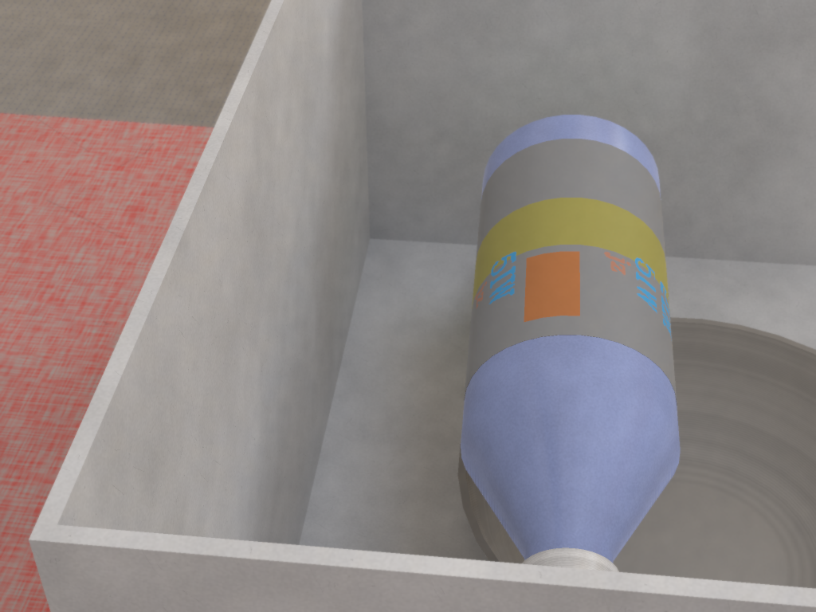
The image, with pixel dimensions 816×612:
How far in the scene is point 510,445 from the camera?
14.71 inches

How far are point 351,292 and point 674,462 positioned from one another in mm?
259

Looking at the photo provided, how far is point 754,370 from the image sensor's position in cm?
53.4

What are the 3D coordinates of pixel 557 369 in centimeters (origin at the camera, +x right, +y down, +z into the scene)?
(4.5, 1.9, 37.5)

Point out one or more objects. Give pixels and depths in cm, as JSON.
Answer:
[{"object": "bottle", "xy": [570, 343], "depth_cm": 38.2}]

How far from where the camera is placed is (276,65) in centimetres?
40.4

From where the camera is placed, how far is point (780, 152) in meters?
0.61

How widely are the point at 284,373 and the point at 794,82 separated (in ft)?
0.97

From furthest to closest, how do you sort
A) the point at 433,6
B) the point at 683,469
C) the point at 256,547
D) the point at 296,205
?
the point at 433,6, the point at 683,469, the point at 296,205, the point at 256,547

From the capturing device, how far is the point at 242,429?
38.9cm

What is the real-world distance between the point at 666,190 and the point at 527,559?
32.0cm

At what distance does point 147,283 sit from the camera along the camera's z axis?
0.29 metres

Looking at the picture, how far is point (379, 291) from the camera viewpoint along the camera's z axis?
2.091ft

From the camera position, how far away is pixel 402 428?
56.0 centimetres

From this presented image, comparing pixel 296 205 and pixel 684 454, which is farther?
pixel 684 454

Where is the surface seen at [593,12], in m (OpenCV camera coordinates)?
(0.086, -0.136, 0.576)

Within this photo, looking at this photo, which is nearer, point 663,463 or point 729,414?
point 663,463

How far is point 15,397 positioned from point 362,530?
18.6 centimetres
